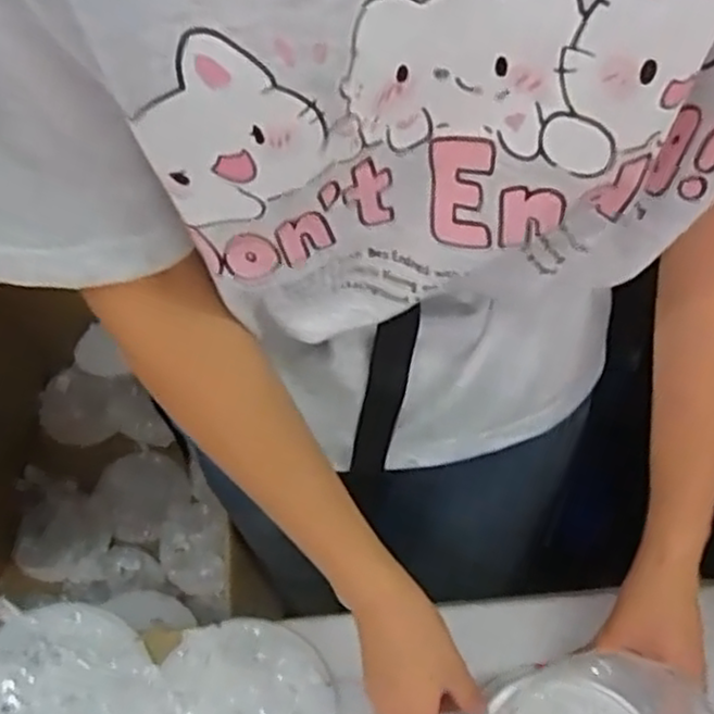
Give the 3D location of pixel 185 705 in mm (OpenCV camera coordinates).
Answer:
(-121, 247, 504)

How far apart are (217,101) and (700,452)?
343 millimetres

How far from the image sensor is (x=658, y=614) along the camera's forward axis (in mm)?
463

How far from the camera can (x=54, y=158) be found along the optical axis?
0.964ft

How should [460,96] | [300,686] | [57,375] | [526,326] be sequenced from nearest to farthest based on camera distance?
[460,96] < [526,326] < [300,686] < [57,375]

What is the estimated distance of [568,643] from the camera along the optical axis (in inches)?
22.88

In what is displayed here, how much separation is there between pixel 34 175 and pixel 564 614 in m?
0.480

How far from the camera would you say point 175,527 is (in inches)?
39.82

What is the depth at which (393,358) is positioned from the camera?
0.448 m

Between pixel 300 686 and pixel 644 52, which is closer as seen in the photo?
pixel 644 52

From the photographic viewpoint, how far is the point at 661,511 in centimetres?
47.7

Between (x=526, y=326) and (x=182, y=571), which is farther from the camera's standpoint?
(x=182, y=571)

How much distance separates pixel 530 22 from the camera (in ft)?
0.863

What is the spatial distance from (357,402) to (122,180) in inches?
8.04

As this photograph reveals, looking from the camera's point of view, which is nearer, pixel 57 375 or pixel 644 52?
pixel 644 52

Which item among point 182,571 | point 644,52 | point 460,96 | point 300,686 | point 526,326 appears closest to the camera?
point 644,52

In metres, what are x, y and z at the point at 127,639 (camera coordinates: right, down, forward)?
(-0.167, 0.208, 0.533)

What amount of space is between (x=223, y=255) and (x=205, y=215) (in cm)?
2.4

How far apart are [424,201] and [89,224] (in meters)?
0.133

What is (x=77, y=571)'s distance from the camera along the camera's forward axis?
0.987 metres

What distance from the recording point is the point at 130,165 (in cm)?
30.5

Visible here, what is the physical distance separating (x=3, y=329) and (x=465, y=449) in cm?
71.3

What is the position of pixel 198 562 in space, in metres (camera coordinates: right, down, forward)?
(-0.211, 0.279, 0.986)
